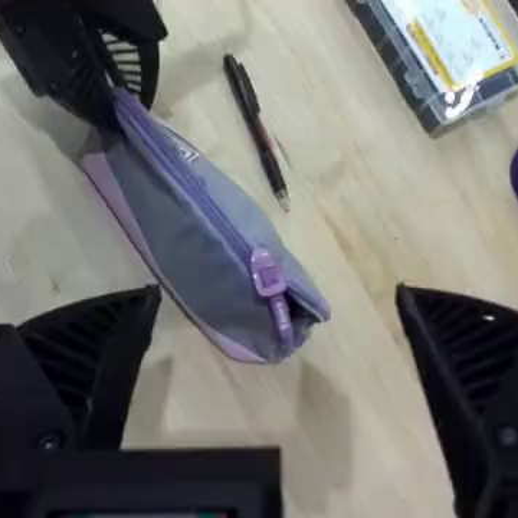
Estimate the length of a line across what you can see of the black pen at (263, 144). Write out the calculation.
Physical span ≈ 14.2 cm
Edge pixels: (230, 54), (287, 210)
Apparent span = √((287 − 230)² + (210 − 54)²) = 166 px
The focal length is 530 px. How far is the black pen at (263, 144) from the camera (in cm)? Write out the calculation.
Distance = focal length × physical span / apparent span = 530 × 14.2 / 166 = 45.3 cm
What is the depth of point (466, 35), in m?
0.483
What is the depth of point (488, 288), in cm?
47.1
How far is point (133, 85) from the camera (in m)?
0.360
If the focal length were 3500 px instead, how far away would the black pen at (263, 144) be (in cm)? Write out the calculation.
Distance = focal length × physical span / apparent span = 3500 × 14.2 / 166 = 299.4 cm
